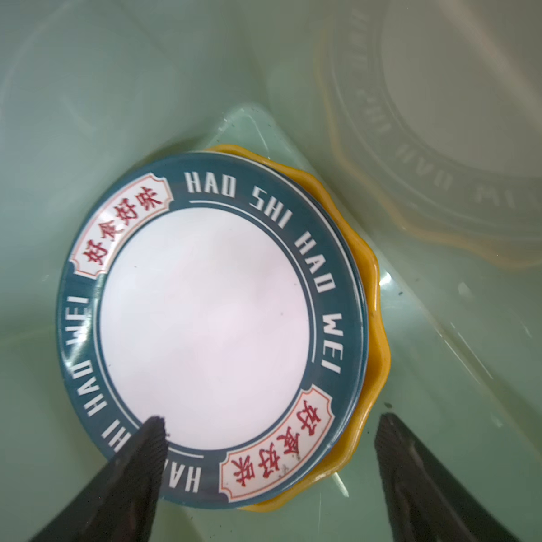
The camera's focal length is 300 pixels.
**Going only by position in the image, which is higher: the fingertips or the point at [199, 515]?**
the fingertips

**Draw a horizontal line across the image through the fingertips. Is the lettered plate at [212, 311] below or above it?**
above

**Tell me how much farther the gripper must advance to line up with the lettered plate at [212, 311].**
0.088 m

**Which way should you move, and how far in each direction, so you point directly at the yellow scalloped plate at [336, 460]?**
0.036 m to the right and 0.073 m down

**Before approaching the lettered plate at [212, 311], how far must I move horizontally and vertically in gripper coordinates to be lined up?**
0.033 m to the left and 0.020 m down

